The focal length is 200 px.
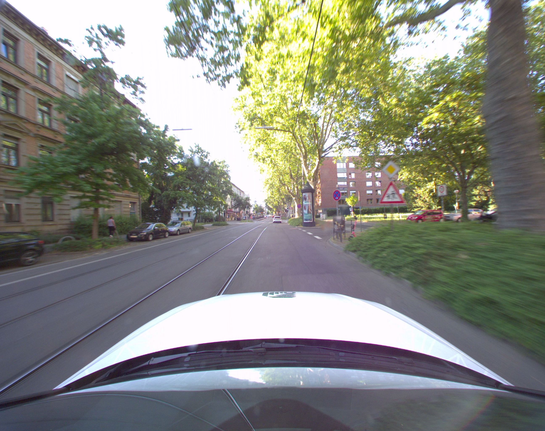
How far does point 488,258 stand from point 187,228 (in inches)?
935

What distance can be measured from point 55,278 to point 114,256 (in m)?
3.69

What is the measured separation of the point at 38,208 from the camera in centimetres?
1441

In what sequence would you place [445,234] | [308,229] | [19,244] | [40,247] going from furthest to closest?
[308,229]
[40,247]
[19,244]
[445,234]

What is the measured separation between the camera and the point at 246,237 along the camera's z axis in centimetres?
1476

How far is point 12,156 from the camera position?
13334 millimetres

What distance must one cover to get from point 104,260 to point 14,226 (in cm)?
1124

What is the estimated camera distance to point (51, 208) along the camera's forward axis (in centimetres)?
1574

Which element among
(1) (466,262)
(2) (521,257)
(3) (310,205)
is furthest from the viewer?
(3) (310,205)

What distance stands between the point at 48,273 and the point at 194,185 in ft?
82.4

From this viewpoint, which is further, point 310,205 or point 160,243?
point 310,205

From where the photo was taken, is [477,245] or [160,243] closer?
[477,245]

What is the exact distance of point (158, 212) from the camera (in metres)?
30.0

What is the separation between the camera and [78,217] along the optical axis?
16.9m

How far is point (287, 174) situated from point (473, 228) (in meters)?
39.7

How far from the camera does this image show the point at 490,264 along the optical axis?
3.16 m

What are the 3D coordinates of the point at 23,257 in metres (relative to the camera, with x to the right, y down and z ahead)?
(-9.99, 1.70, 8.06)

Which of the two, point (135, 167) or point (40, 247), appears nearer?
point (40, 247)

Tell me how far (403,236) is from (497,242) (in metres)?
1.85

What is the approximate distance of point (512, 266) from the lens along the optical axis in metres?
2.74

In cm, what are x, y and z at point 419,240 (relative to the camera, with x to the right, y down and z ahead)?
(334, 61, 476)

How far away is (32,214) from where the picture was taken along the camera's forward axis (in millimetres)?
13999

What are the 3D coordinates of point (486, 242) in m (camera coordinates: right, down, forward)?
(3.89, 0.52, 3.78)
